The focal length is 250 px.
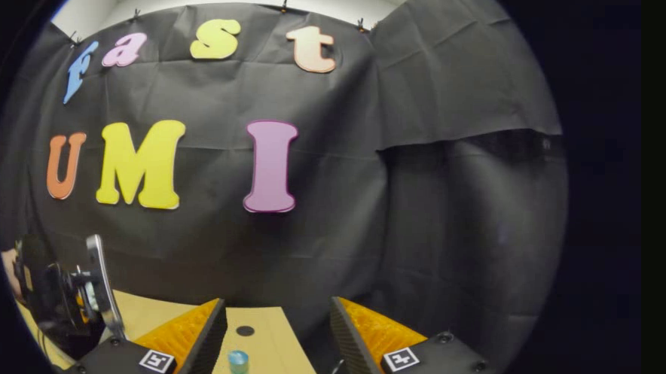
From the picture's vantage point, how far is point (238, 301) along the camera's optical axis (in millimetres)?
711

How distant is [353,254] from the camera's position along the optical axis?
0.879 metres

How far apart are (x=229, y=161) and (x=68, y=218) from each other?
65.4 cm

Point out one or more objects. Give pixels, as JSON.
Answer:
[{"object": "green-blue tube", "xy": [239, 371]}]

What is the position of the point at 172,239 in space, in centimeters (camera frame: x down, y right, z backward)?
(18.1, -49.9, -64.7)

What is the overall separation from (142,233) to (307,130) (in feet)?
2.249

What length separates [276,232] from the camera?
0.774 meters

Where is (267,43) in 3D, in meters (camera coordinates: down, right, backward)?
(-0.664, -0.216, -0.817)

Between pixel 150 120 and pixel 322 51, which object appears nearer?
pixel 150 120

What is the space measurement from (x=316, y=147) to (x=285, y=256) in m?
0.437

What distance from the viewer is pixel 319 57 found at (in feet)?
2.966

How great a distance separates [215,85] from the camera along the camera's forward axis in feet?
2.415

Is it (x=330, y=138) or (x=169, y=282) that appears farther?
(x=330, y=138)

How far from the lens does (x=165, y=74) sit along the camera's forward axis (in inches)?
26.04

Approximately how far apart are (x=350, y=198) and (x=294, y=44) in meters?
0.735

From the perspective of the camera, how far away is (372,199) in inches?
36.49

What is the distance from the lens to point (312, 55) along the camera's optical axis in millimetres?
891
